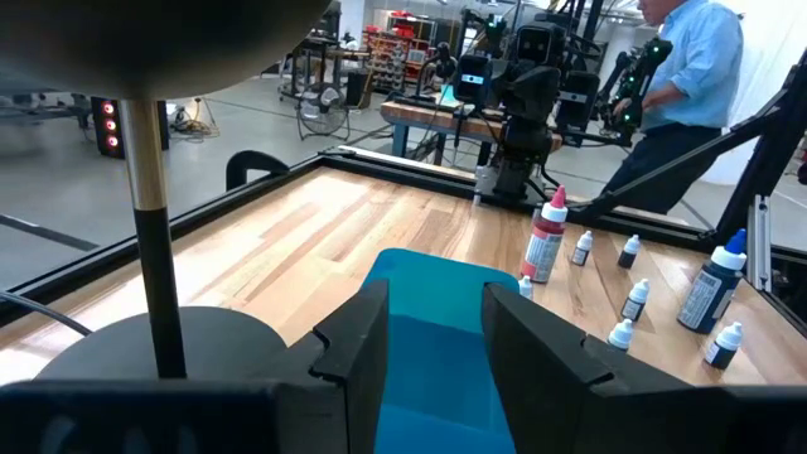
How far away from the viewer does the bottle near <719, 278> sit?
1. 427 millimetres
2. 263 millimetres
1
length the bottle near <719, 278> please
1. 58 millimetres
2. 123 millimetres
2
